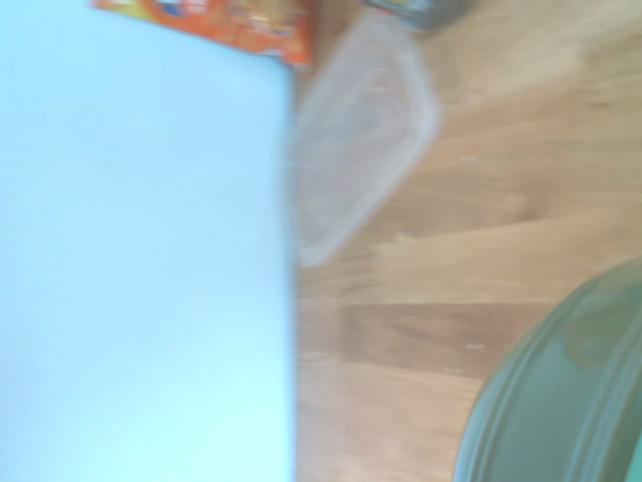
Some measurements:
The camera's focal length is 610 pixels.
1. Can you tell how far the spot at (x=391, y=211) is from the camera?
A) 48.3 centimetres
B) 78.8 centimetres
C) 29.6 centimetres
A)
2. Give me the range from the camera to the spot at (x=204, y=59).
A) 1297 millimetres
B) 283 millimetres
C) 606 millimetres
C)
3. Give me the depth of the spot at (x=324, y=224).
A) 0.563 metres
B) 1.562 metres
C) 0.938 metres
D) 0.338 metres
A)
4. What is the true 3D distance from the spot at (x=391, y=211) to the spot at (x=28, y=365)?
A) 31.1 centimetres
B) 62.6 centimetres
A)
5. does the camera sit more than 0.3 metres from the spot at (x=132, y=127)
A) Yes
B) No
A)
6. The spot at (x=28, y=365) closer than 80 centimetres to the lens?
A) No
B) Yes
B)
